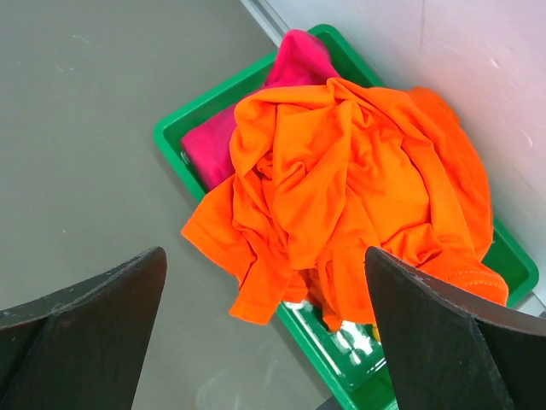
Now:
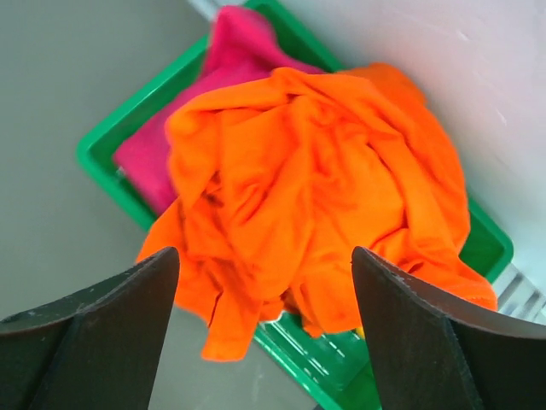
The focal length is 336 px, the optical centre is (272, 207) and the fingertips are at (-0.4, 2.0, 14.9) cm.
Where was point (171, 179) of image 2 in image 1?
[229, 155]
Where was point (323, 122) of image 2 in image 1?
[365, 125]
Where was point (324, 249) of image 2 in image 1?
[353, 225]
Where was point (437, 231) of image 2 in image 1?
[457, 230]
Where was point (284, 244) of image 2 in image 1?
[318, 216]
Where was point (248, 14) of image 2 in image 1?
[310, 38]
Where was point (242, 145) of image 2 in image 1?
[294, 131]
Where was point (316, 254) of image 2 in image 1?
[345, 229]
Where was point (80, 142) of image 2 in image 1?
[158, 123]
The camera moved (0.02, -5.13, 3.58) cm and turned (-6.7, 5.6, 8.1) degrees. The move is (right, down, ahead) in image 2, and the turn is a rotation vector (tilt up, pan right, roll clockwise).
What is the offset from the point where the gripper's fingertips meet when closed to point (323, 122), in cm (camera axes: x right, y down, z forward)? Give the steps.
Match in image 1: (365, 125)
Lens distortion: small
With the camera's turn undone = (365, 125) rotated by (6.7, -5.6, -8.1) degrees = (318, 74)
Shift in y = 74 − 122 = -48 px
Pixels from centre = 74 − 207 = -133 px
Depth = (focal length × move down − pixels from centre × move ahead) / shift = (336 × (-5.13) − (-133) × 3.58) / (-48) = (-1723.68 − (-476.14)) / (-48) = -1247.54 / (-48) = 26.0 cm
Right of the camera = (x − centre x) × depth / focal length = (323 − 272) × 26.0 / 336 = 3.9 cm
Down from the camera = (y − centre y) × depth / focal length = (122 − 207) × 26.0 / 336 = -6.6 cm
From the fingertips = (right, down, depth) − fingertips = (3.9, -6.6, 26.0) − (-0.4, 2.0, 14.9) = (4.3, -8.6, 11.1) cm
If I closed now, would that point be between the fingertips? no
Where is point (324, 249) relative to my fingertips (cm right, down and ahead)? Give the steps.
Match in image 1: (353, 225)
Lens distortion: small
With the camera's turn undone = (353, 225) rotated by (6.7, -5.6, -8.1) degrees = (318, 177)
Shift in y = 177 − 249 = -72 px
Pixels from centre = 177 − 207 = -30 px
Depth = (focal length × move down − pixels from centre × move ahead) / shift = (336 × (-5.13) − (-30) × 3.58) / (-72) = (-1723.68 − (-107.4)) / (-72) = -1616.28 / (-72) = 22.4 cm
Right of the camera = (x − centre x) × depth / focal length = (324 − 272) × 22.4 / 336 = 3.5 cm
Down from the camera = (y − centre y) × depth / focal length = (249 − 207) × 22.4 / 336 = 2.8 cm
From the fingertips = (right, down, depth) − fingertips = (3.5, 2.8, 22.4) − (-0.4, 2.0, 14.9) = (3.9, 0.8, 7.5) cm
If I closed now, would that point be between the fingertips? no
